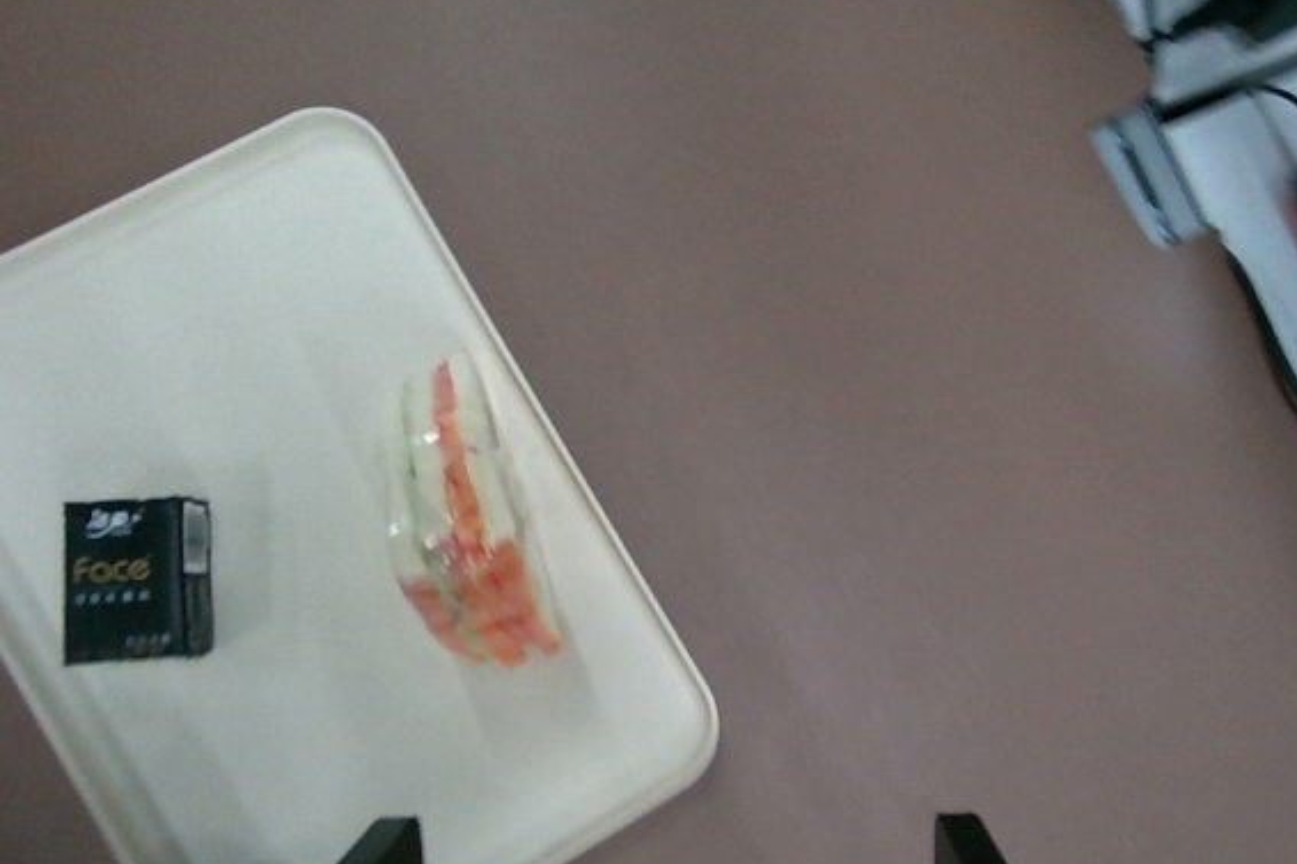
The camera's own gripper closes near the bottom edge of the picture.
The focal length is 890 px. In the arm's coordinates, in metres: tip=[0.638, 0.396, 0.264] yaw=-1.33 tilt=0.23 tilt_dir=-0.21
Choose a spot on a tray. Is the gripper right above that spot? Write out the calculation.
Tray: at (211, 338)
Going straight down, the gripper lands at: (669, 677)
Error right in the image ≈ -0.219 m
Error up in the image ≈ 0.167 m
Image right, in the arm's axes = (cos(yaw), sin(yaw)) = (cos(-1.33), sin(-1.33)) = (0.238, -0.971)
Image up, in the arm's axes = (-sin(yaw), cos(yaw)) = (0.971, 0.238)
Move = error right × image right + error up × image up = -0.219 × (0.238, -0.971) + 0.167 × (0.971, 0.238) = (0.110, 0.252) m
Goal = tip + move = (0.638, 0.396) + (0.110, 0.252) = (0.748, 0.648) m
Length of the move = √(0.110² + 0.252²) = 0.275 m
Lined up (within 0.02 m)? 0.275 ≥ 0.02, so no
